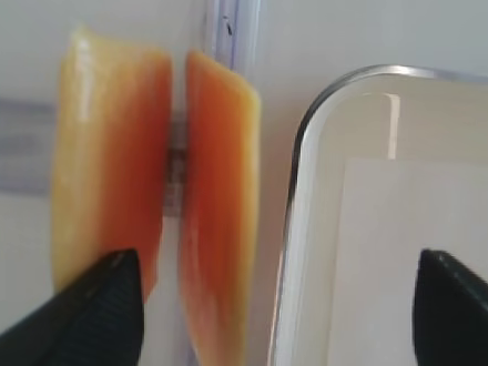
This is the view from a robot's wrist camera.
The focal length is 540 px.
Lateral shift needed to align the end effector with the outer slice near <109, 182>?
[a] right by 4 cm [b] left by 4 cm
[b]
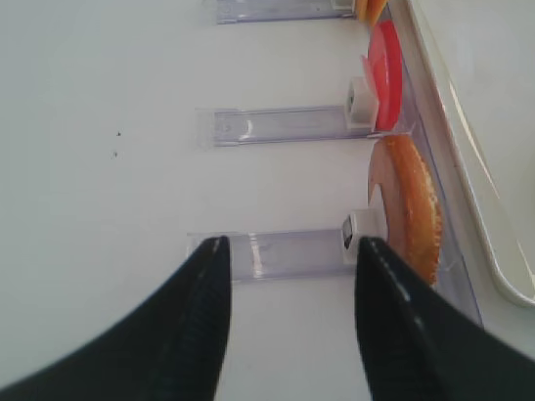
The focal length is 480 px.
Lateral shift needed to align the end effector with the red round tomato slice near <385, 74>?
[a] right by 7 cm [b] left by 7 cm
[a]
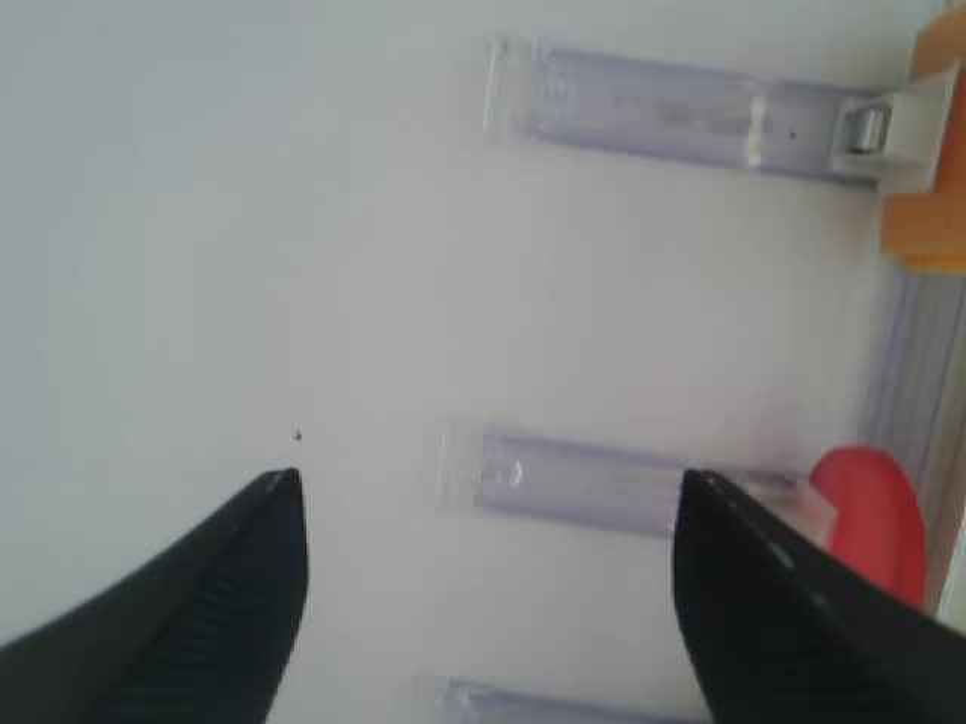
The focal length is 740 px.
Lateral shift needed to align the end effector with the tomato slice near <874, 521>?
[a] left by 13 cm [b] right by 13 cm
[b]
